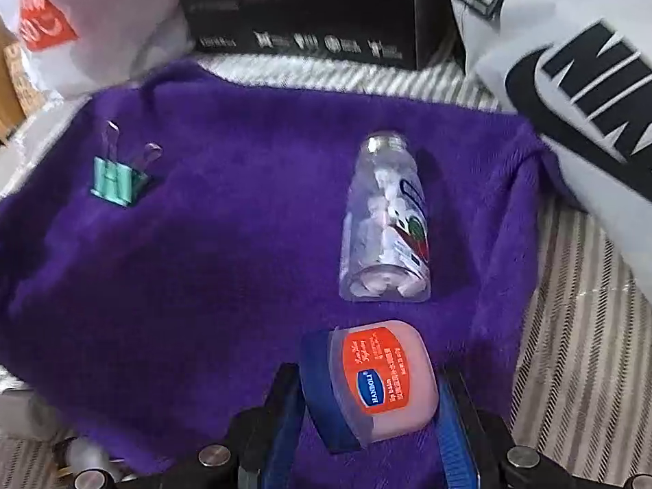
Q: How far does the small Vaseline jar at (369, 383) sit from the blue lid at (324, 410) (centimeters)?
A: 1.4 centimeters
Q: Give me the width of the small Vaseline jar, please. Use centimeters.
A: 3.5 centimeters
